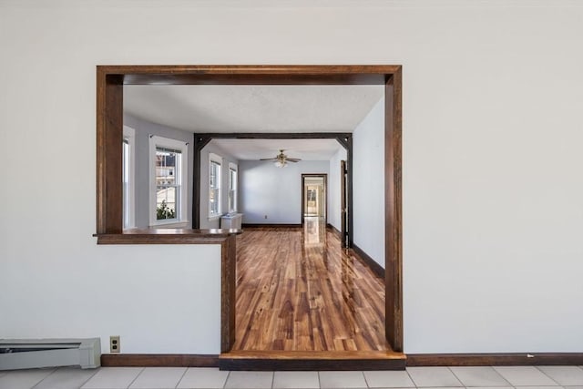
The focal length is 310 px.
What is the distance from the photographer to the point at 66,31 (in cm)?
220

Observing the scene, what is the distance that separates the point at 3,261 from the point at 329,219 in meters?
9.46

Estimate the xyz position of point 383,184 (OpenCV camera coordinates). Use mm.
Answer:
(1238, -136, 4246)

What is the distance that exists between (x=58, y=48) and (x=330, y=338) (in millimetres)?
2933

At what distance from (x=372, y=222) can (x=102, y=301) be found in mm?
3712

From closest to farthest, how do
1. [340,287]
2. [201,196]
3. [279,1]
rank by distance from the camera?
1. [279,1]
2. [340,287]
3. [201,196]

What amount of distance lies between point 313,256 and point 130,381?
4206 mm

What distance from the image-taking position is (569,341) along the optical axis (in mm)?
2189

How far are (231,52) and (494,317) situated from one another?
260 centimetres

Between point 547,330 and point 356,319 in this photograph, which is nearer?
point 547,330

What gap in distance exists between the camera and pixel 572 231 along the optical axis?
218cm

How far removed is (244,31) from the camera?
221 cm

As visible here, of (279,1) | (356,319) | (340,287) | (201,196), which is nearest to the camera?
(279,1)

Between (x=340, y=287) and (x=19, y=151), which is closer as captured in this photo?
(x=19, y=151)

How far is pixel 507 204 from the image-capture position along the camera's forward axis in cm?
218

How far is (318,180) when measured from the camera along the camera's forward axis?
59.3 ft

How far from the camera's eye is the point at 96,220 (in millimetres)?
2195

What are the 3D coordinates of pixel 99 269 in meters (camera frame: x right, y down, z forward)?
(-1.34, 0.52, 2.20)

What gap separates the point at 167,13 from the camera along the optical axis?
2201 mm

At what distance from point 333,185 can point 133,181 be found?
683 cm

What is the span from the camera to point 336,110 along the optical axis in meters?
4.74

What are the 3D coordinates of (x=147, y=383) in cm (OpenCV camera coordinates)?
(-92, 120, 200)

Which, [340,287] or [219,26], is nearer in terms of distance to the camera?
[219,26]
